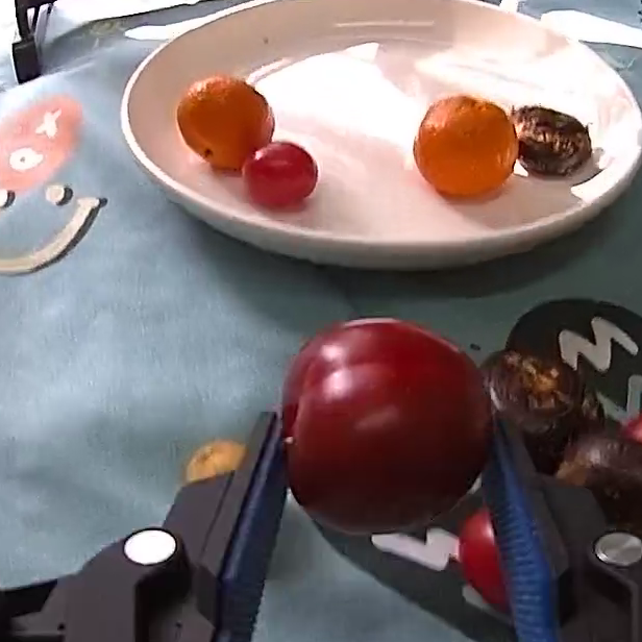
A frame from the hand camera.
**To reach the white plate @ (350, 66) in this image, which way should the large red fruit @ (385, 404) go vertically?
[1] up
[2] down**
[1] up

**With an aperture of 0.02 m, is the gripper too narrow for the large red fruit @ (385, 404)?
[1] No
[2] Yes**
[2] Yes

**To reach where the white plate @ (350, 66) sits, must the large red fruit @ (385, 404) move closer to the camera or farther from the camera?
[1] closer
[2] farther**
[2] farther

